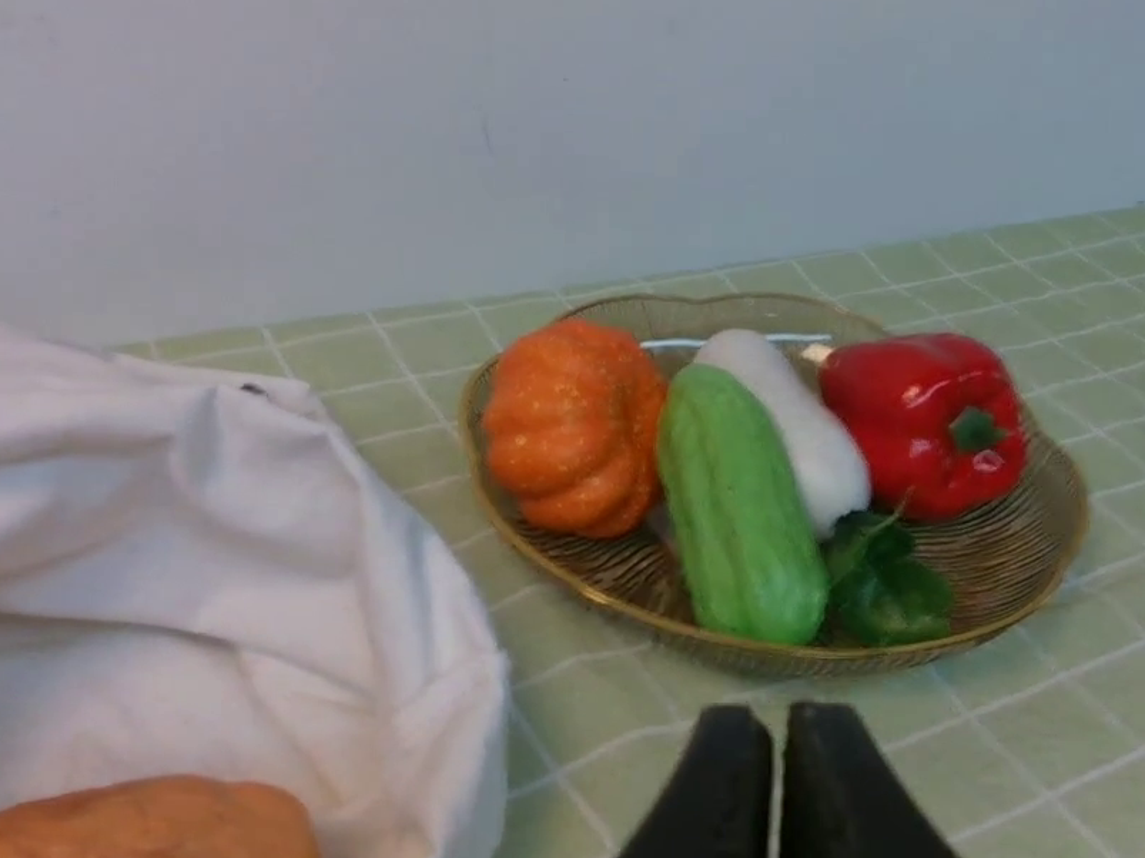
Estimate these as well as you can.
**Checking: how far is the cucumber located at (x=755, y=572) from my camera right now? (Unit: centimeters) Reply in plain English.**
The cucumber located at (x=755, y=572) is at a depth of 42.7 centimetres.

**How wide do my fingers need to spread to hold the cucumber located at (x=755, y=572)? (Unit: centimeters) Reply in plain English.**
The physical width of the cucumber located at (x=755, y=572) comes out to 4.6 centimetres.

